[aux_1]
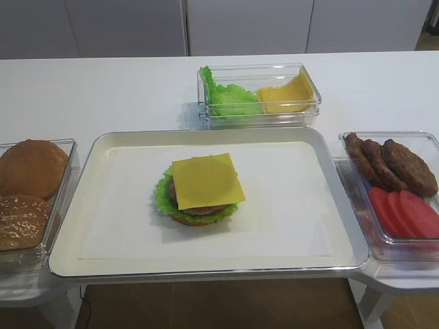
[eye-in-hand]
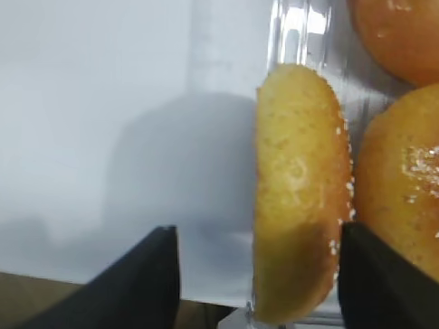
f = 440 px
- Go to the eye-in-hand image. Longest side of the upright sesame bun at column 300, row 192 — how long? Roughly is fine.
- 79 millimeters
